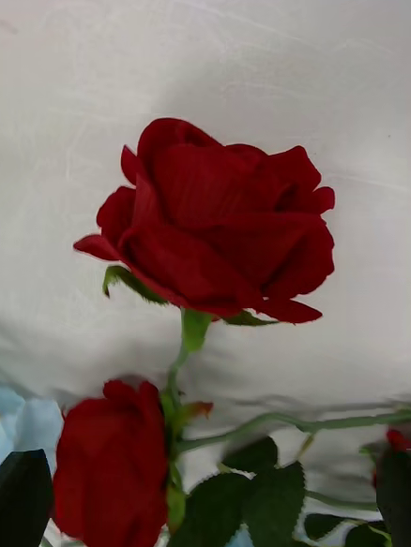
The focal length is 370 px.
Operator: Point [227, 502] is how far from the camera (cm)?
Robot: 20.0 cm
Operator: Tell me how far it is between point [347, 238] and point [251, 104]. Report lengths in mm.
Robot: 73 mm
